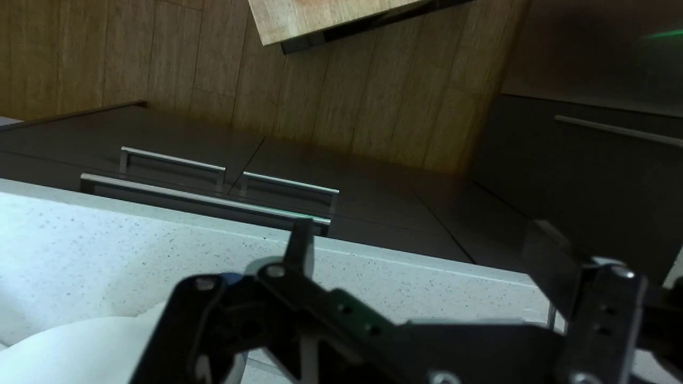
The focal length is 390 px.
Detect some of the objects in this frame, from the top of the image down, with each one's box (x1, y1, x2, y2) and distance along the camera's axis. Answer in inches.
1. dark kitchen drawer: [472, 96, 683, 282]; 27.8 in
2. dark kitchen drawer: [0, 106, 263, 193]; 30.0 in
3. dark cabinet: [0, 106, 469, 262]; 26.5 in
4. dark kitchen drawer: [244, 138, 443, 233]; 34.4 in
5. dark kitchen drawer: [0, 151, 97, 191]; 21.9 in
6. dark kitchen drawer: [411, 172, 527, 273]; 30.1 in
7. dark kitchen drawer: [328, 217, 471, 263]; 24.6 in

